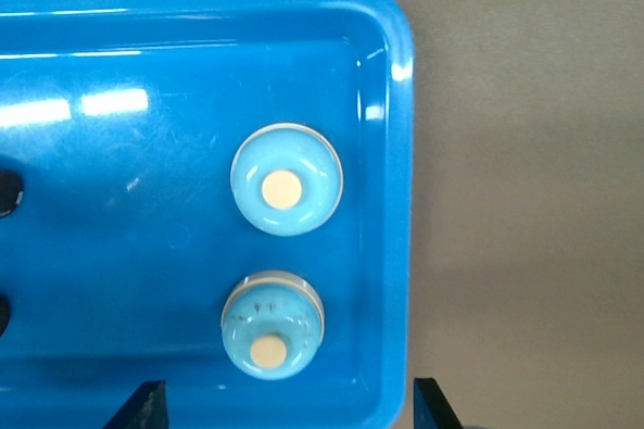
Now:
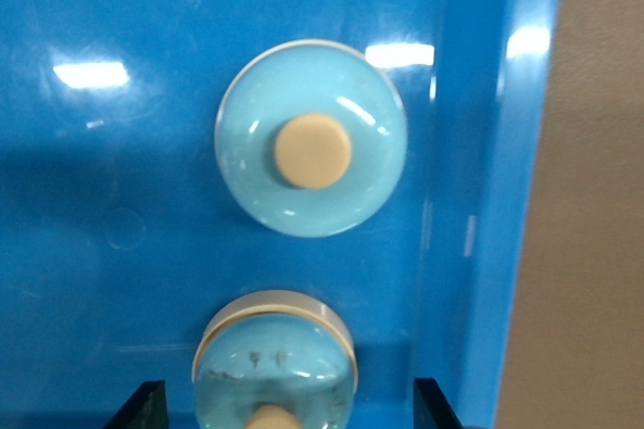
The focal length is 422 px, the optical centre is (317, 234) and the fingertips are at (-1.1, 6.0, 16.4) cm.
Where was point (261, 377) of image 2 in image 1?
[261, 318]
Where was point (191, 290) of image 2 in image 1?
[219, 271]
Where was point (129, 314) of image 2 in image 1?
[181, 288]
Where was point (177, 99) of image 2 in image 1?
[208, 157]
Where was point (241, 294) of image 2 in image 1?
[249, 273]
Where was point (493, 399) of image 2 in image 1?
[405, 327]
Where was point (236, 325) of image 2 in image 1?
[247, 290]
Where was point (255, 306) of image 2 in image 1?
[258, 279]
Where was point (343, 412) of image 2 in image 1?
[313, 339]
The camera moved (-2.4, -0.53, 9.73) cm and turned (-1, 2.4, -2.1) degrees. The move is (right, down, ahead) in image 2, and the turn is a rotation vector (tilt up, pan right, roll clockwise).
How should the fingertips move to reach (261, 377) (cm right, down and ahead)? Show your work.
Match in image 1: (261, 318)
Lens distortion: small
Corrected for the turn = (261, 318) rotated by (1, -2.4, 2.1) degrees = (240, 308)
Parallax in y = 308 - 377 = -69 px
Pixels from centre = 308 - 234 = 74 px
Depth = (focal length · move down - pixels from centre · move ahead) / parallax = (422 · (-0.53) - 74 · 9.73) / (-69) = (-223.66 - 720.02) / (-69) = -943.68 / (-69) = 13.7 cm
Right of the camera = (x - centre x) · depth / focal length = (261 - 317) · 13.7 / 422 = -1.8 cm
Down from the camera = (y - centre y) · depth / focal length = (377 - 234) · 13.7 / 422 = 4.6 cm
Offset = (right, down, depth) - fingertips = (-1.8, 4.6, 13.7) - (-1.1, 6.0, 16.4) = (-0.7, -1.4, -2.7) cm
Between the fingers? maybe
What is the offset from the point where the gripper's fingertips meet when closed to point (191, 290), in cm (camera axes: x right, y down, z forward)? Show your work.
Match in image 1: (219, 271)
Lens distortion: small
Corrected for the turn = (219, 271) rotated by (1, -2.4, 2.1) degrees = (199, 260)
Parallax in y = 260 - 290 = -30 px
Pixels from centre = 260 - 234 = 26 px
Depth = (focal length · move down - pixels from centre · move ahead) / parallax = (422 · (-0.53) - 26 · 9.73) / (-30) = (-223.66 - 252.98) / (-30) = -476.64 / (-30) = 15.9 cm
Right of the camera = (x - centre x) · depth / focal length = (191 - 317) · 15.9 / 422 = -4.7 cm
Down from the camera = (y - centre y) · depth / focal length = (290 - 234) · 15.9 / 422 = 2.1 cm
Offset = (right, down, depth) - fingertips = (-4.7, 2.1, 15.9) - (-1.1, 6.0, 16.4) = (-3.6, -3.9, -0.5) cm
Between the fingers? no
